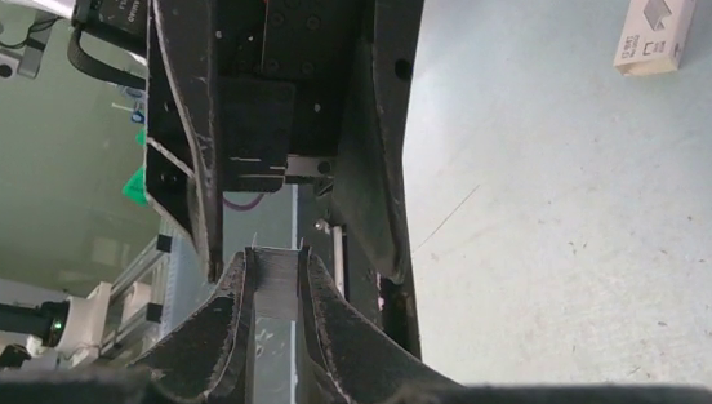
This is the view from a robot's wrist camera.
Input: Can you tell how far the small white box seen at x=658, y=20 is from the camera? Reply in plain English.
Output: About 31.6cm.
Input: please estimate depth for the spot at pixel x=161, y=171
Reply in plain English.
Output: About 21.7cm from the camera.
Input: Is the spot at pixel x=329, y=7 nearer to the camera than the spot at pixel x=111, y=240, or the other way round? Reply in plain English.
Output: The spot at pixel x=329, y=7, it seems.
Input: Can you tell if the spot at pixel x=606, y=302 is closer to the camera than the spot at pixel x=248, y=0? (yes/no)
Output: no
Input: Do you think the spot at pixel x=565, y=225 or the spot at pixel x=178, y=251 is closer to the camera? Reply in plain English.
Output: The spot at pixel x=565, y=225 is closer.
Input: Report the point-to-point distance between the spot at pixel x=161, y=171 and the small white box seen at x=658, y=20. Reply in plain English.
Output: 27.2cm
